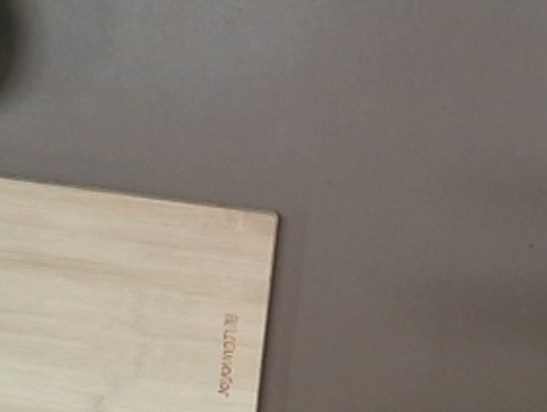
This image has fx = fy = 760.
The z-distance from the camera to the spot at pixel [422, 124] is 57.8 cm.
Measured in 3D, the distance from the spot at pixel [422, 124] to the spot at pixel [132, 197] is 23.2 cm.
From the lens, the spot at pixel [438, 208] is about 58.7 cm away.
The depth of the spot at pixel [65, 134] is 61.7 cm.
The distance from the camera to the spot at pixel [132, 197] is 60.8 cm.
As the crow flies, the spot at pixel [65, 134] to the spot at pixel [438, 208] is 29.7 cm.
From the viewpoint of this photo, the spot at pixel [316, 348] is 61.7 cm away.
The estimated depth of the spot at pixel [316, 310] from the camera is 61.2 cm.
